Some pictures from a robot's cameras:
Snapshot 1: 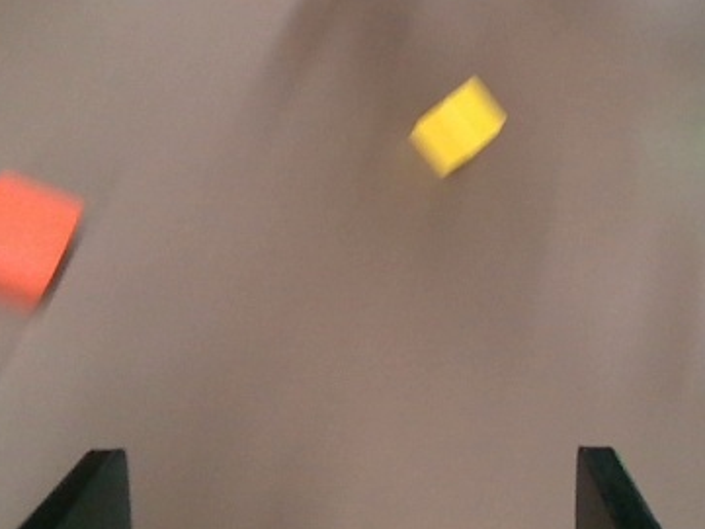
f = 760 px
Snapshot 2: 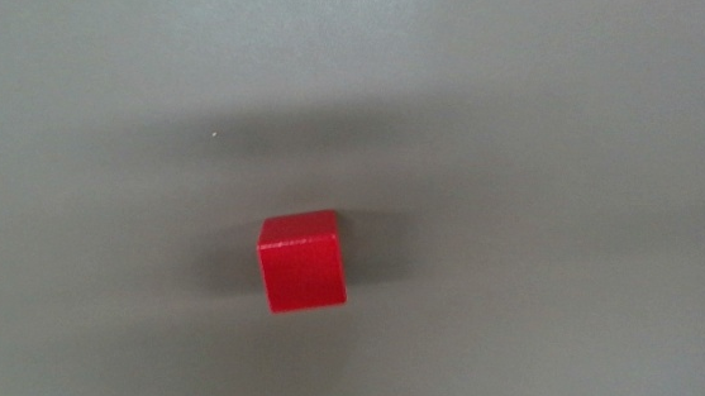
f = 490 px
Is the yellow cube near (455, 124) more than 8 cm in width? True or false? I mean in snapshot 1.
false
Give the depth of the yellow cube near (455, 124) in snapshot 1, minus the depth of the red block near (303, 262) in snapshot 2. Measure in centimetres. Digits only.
35.2
